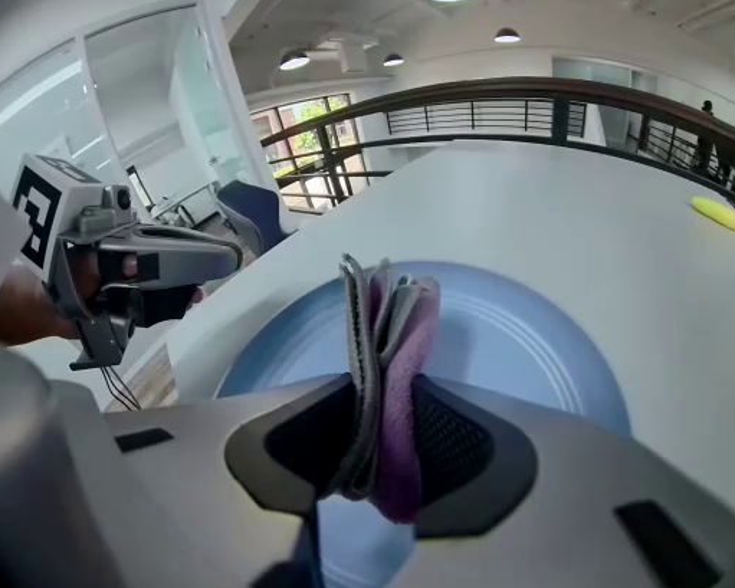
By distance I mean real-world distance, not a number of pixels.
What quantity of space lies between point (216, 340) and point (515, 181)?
52.8cm

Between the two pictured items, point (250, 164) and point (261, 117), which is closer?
point (250, 164)

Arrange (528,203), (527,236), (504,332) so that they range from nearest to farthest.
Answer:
1. (504,332)
2. (527,236)
3. (528,203)

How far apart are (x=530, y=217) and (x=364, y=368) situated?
0.292 m

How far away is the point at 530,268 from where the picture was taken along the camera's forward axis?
18.2 cm

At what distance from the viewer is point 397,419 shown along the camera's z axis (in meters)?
0.099

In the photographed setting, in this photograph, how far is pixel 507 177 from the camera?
343 mm

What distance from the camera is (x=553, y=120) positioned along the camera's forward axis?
0.464m

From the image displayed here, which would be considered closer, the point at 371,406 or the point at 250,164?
the point at 371,406

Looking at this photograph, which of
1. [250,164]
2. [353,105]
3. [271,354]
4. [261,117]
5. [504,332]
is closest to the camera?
[504,332]

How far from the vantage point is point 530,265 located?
0.184 m

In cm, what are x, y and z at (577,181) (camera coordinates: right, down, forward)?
(40.9, -21.0, 27.6)

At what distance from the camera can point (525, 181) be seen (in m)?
0.314

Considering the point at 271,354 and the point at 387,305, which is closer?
the point at 387,305

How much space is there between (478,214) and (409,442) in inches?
11.32

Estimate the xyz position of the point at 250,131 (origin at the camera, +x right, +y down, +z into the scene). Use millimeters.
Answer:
(-1037, -1351, 1451)

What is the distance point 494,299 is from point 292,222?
2.313 metres

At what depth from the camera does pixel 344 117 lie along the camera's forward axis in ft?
3.325

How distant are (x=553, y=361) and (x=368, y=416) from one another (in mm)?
117

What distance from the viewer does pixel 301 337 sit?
17.7 cm

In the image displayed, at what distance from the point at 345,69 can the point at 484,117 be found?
4.240m

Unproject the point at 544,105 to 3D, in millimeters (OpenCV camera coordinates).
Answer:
(4424, -4674, 3185)

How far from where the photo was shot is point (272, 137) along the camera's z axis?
5.048 ft
